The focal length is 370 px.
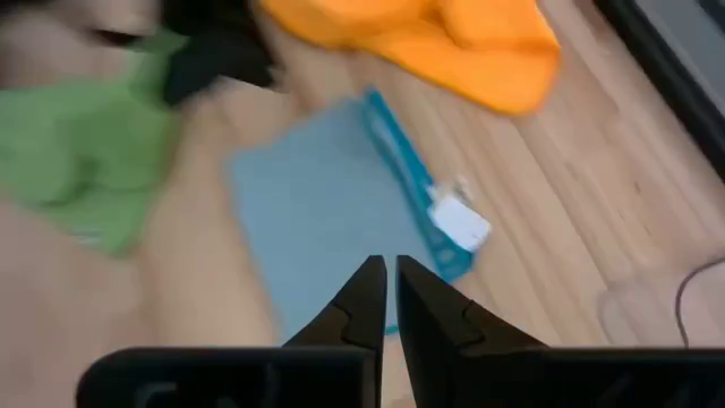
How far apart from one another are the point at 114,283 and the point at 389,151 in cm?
30.1

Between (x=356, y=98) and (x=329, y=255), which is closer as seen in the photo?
(x=329, y=255)

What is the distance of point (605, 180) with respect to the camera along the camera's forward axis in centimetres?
33.0

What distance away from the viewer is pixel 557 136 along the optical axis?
1.129 feet

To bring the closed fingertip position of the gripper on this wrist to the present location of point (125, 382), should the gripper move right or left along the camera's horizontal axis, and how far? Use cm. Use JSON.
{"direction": "left", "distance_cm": 3.4}

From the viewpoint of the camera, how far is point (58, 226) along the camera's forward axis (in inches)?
15.05

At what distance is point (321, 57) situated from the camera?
15.46 inches

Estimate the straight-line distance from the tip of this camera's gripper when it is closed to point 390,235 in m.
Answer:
0.233

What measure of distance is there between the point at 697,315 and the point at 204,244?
17.17 inches

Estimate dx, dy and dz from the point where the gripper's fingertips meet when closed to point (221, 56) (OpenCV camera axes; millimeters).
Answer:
(-87, -102, 93)

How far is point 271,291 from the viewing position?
341 millimetres

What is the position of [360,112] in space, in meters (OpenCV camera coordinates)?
(0.002, -0.095, 0.372)

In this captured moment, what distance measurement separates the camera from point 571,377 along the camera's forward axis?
3.6 cm

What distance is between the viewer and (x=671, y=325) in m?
0.298

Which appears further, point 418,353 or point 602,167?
point 602,167

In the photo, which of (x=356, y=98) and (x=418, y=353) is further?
(x=356, y=98)

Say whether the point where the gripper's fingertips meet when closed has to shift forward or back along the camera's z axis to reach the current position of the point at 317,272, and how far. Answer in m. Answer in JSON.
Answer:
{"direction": "forward", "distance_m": 0.232}

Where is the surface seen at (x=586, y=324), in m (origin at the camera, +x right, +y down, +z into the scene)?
(0.191, 0.100, 0.305)

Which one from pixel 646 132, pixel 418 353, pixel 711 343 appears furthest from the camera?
pixel 646 132

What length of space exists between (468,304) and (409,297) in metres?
0.020

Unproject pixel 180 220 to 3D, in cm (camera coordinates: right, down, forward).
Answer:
(-18.0, 1.5, 36.8)

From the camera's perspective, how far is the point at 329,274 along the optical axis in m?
0.339

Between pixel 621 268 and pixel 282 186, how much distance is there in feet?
1.030

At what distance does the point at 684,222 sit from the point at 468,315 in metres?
0.359

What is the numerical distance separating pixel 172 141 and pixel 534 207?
1.213ft

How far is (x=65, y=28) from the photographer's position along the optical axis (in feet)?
1.454

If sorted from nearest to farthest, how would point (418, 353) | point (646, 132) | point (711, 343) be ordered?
1. point (418, 353)
2. point (711, 343)
3. point (646, 132)
